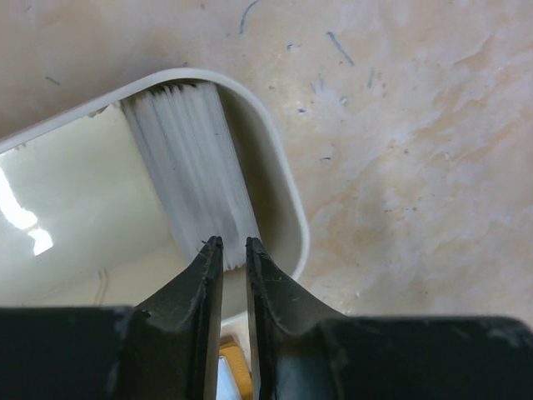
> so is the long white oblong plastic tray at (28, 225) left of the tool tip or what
Yes.
